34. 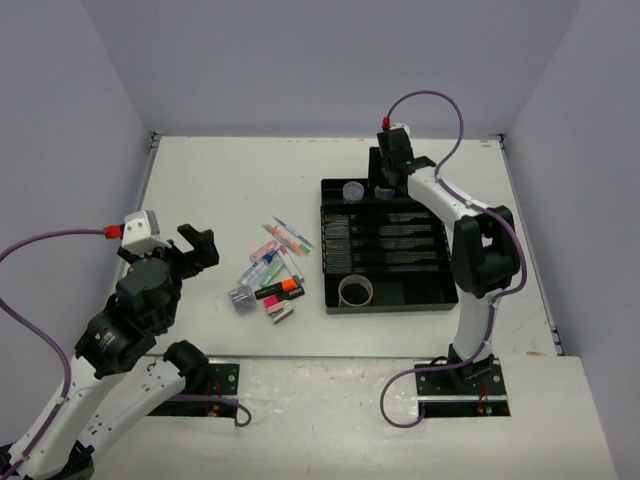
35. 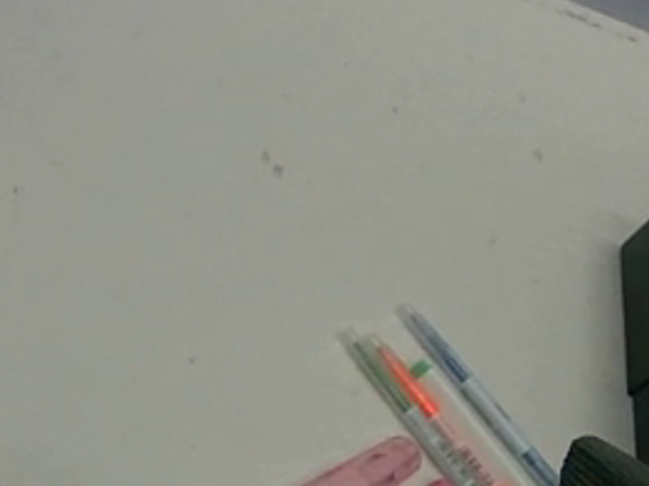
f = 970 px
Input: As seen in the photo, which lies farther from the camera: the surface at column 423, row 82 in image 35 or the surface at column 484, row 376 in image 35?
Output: The surface at column 423, row 82 in image 35.
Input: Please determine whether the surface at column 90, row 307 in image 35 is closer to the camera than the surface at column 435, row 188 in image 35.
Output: Yes.
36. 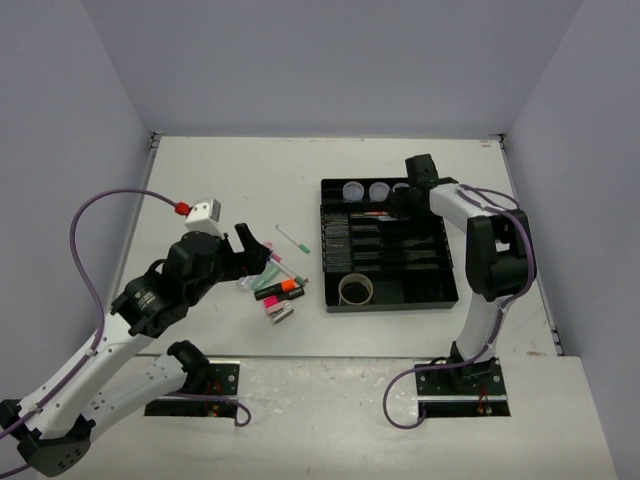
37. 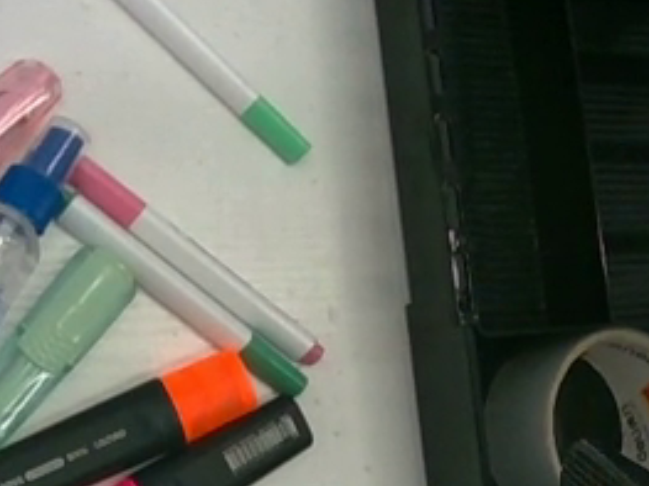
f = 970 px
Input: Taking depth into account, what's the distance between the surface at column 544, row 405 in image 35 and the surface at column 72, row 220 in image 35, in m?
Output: 0.267 m.
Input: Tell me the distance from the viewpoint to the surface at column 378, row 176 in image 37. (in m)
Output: 0.428 m.
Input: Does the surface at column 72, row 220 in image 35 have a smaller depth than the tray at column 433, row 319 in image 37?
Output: No.
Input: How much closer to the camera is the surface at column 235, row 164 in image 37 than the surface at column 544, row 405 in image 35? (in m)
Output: 0.119 m.
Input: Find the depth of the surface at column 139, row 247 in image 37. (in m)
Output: 0.368 m.
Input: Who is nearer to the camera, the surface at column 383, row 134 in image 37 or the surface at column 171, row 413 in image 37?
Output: The surface at column 171, row 413 in image 37.
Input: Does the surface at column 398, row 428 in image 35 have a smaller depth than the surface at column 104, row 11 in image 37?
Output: No.
